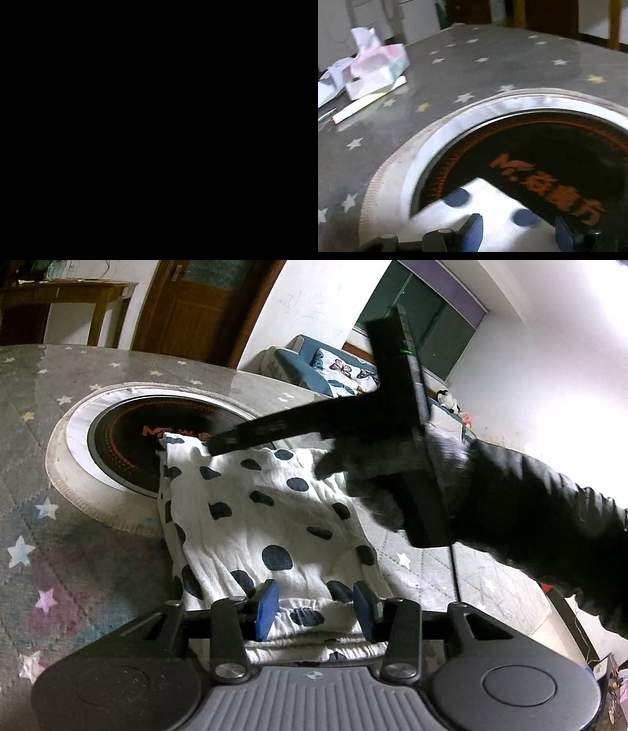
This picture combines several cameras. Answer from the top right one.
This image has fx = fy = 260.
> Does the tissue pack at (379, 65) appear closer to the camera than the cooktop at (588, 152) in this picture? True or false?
False.
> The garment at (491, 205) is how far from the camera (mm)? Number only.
160
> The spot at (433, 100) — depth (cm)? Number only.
37.4
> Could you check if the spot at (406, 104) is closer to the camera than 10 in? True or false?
False.
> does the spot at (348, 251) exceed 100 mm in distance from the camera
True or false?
True.
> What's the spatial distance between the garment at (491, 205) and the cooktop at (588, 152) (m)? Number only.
0.128
